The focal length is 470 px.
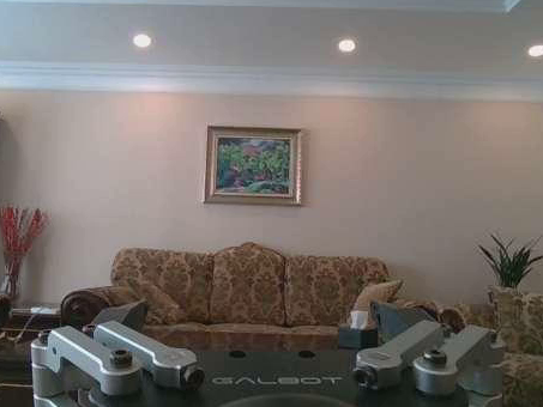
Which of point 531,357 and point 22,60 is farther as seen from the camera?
point 22,60

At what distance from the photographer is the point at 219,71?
3.887m

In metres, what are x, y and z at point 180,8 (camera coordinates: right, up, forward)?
(-0.598, 1.277, 3.017)

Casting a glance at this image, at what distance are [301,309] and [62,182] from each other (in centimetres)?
214.1

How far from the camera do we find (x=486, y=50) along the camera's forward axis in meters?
3.605

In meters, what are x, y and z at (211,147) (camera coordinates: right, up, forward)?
(-0.492, 0.454, 3.797)

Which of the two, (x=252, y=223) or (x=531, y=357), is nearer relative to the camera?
(x=531, y=357)

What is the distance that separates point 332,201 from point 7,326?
2.471 m

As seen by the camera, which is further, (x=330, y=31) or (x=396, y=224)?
(x=396, y=224)

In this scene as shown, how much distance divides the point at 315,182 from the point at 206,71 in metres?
1.299

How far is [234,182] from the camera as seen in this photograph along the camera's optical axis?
377.3 centimetres

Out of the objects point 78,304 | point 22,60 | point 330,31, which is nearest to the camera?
point 78,304

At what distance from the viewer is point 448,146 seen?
3.940m

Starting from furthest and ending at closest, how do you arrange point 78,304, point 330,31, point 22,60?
point 22,60 → point 330,31 → point 78,304

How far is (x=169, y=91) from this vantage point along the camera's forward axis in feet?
12.664

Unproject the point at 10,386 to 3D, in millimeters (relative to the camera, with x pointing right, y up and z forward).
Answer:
(-875, -614, 1500)

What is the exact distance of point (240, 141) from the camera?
3.816 meters

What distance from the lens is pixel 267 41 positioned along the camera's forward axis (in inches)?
136.48

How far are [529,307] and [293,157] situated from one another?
6.558 feet

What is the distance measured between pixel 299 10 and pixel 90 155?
1992 millimetres

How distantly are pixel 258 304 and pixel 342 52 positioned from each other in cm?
200.5

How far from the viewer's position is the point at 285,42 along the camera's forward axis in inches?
137.34

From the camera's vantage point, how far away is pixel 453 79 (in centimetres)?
401.1
